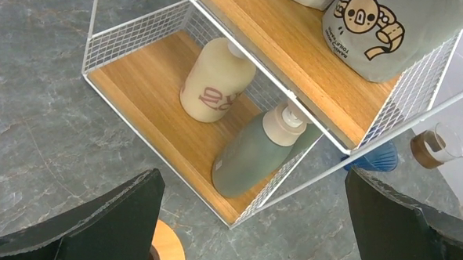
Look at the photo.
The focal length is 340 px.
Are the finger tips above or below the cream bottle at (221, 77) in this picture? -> Below
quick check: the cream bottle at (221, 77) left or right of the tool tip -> Left
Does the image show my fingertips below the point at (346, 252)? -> No
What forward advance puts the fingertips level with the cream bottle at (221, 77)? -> 252 mm
